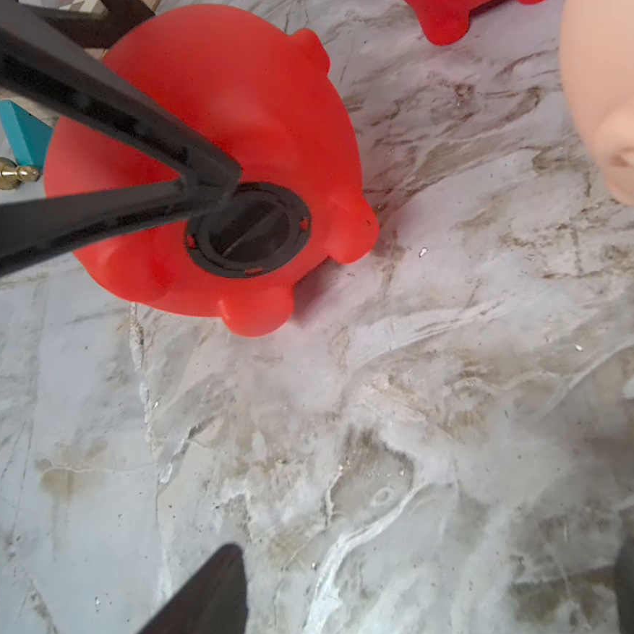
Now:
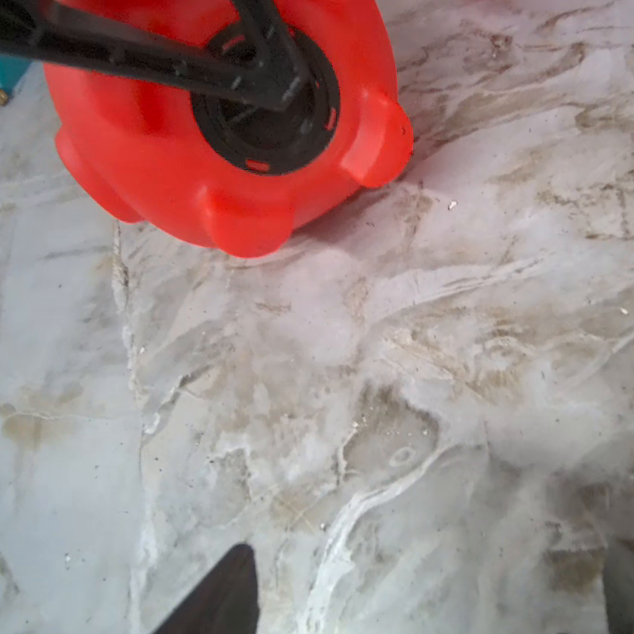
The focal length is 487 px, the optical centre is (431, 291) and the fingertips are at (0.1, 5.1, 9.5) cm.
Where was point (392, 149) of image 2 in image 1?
[361, 236]
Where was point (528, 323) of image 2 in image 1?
[492, 363]
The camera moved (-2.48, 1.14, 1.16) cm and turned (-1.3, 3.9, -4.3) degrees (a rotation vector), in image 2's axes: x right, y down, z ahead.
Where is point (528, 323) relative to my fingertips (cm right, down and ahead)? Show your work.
In image 1: (492, 363)
Lens distortion: small
With the camera's turn undone = (492, 363) rotated by (1.3, -3.9, 4.3) degrees = (453, 354)
Parallax in x = 453 - 528 = -75 px
Pixels from centre = 453 - 431 = 22 px
Depth = (focal length * move right - pixels from centre * move ahead) / parallax = (487 * (-2.48) - 22 * 1.16) / (-75) = (-1207.76 - 25.52) / (-75) = -1233.28 / (-75) = 16.4 cm
Right of the camera = (x - centre x) * depth / focal length = (528 - 431) * 16.4 / 487 = 3.3 cm
Down from the camera = (y - centre y) * depth / focal length = (323 - 291) * 16.4 / 487 = 1.1 cm
From the fingertips = (right, down, depth) - fingertips = (3.3, 1.1, 16.4) - (0.1, 5.1, 9.5) = (3.2, -4.0, 6.9) cm
Would the fingertips close on that exact spot? no
